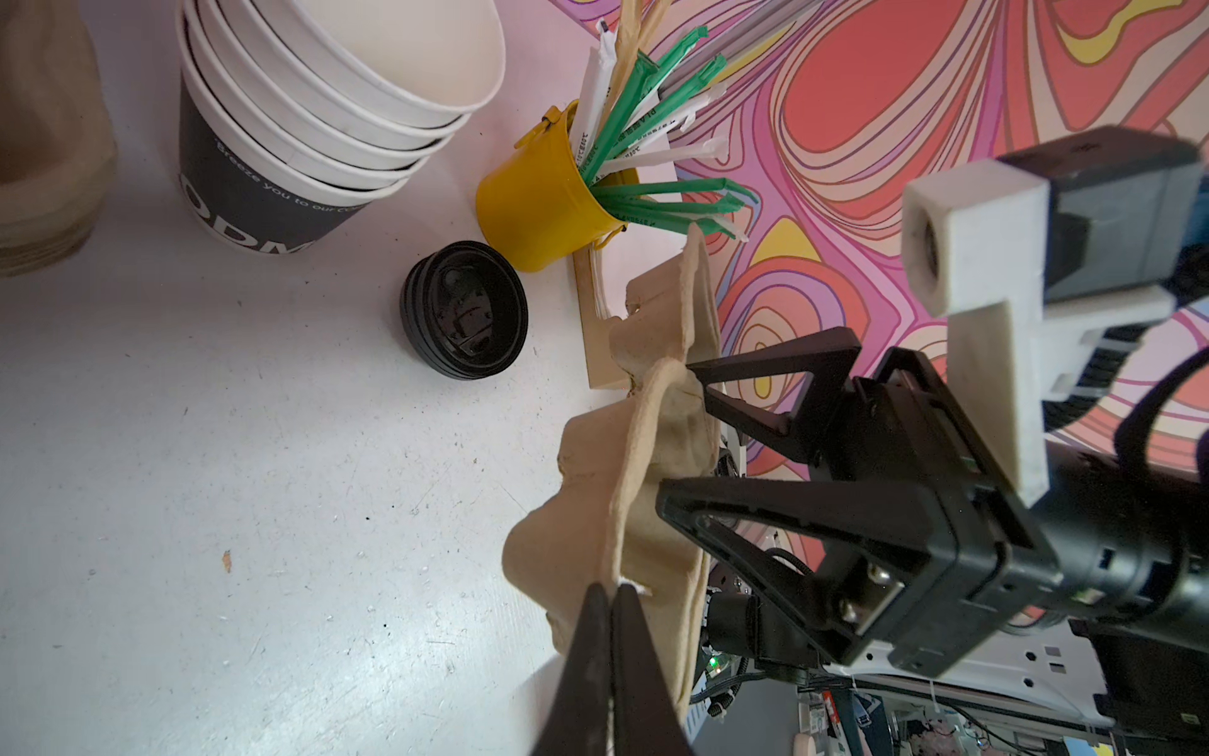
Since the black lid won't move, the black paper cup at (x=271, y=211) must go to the right in the image to meet it.
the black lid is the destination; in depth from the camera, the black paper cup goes farther
